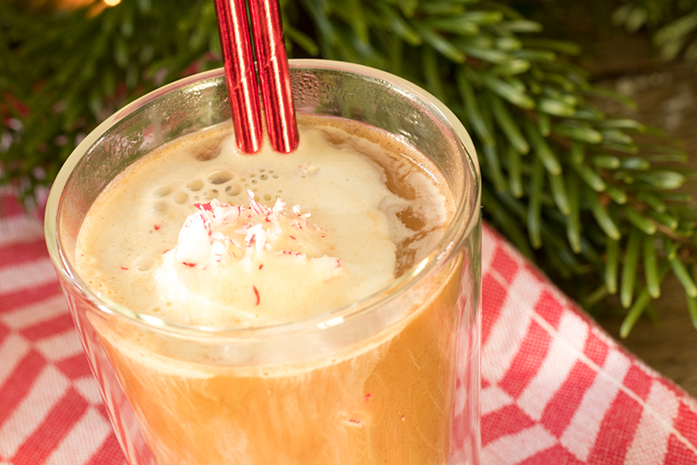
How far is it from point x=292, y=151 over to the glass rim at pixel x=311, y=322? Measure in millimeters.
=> Roughly 66 millimeters in a straight line.
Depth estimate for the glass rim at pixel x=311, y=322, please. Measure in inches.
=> That's 8.0 inches.
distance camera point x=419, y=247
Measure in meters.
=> Depth: 0.232 meters.
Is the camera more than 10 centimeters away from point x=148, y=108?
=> Yep
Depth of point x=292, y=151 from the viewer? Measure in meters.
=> It's roughly 0.259 meters from the lens.
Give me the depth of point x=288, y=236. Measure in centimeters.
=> Estimated at 22.3 centimeters.
